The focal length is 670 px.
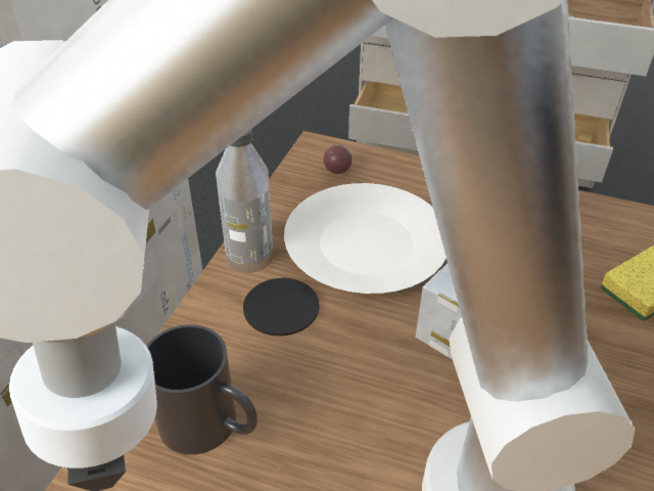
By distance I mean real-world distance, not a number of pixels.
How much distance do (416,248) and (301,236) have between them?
0.149 metres

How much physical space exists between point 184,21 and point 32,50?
12.4 cm

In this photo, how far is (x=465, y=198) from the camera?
33.1 centimetres

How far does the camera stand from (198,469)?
64.8cm

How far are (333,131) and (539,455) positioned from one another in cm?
195.3

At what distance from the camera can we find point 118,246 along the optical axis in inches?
11.73

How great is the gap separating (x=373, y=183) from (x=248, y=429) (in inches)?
18.16

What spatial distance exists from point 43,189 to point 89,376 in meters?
0.164

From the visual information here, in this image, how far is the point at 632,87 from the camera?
8.507 feet

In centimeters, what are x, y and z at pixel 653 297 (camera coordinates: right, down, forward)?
(38.4, 6.1, 78.3)

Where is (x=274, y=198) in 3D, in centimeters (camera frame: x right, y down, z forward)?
(-7.4, -6.6, 95.6)

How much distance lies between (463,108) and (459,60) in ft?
0.077

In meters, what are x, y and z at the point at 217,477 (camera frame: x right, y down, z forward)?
(-0.104, 0.219, 0.642)

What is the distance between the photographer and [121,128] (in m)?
0.278

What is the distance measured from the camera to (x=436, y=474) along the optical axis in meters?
0.607

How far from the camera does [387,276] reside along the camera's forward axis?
2.728 feet

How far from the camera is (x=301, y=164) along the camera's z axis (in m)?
1.019

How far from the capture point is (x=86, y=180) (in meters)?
0.281

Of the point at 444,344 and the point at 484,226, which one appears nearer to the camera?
the point at 484,226
